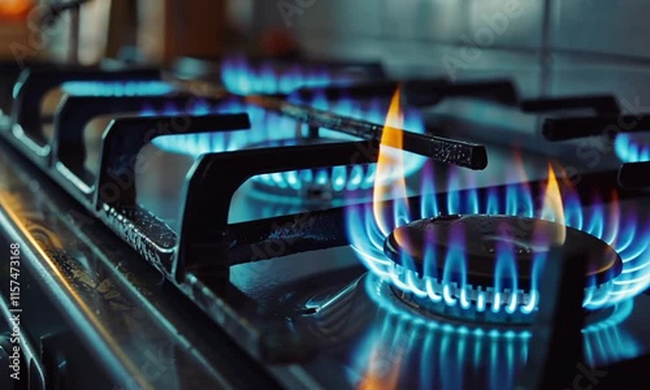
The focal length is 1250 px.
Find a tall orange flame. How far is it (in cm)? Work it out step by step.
Location: (390, 163)
Endpoints: (382, 232), (398, 87)
Size in the image = √((398 - 382)² + (232 - 87)²) = 146 px
Physical size ≈ 5.5 cm
Depth = focal length × physical size / size in the image = 1250 × 5.5 / 146 = 47.1 cm
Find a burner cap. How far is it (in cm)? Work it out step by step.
Location: (490, 243)
Endpoints: (386, 241), (618, 254)
Size in the image = √((618 - 386)² + (254 - 241)²) = 232 px
Physical size ≈ 7.1 cm
Depth = focal length × physical size / size in the image = 1250 × 7.1 / 232 = 38.3 cm
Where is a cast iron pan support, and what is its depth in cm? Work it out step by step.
Location: (220, 193)
Endpoints: (173, 268), (365, 143)
Size in the image = √((365 - 173)² + (268 - 143)²) = 229 px
Physical size ≈ 7.2 cm
Depth = focal length × physical size / size in the image = 1250 × 7.2 / 229 = 39.3 cm
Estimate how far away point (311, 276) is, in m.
0.42
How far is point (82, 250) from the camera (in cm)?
43.9
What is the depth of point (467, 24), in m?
0.68
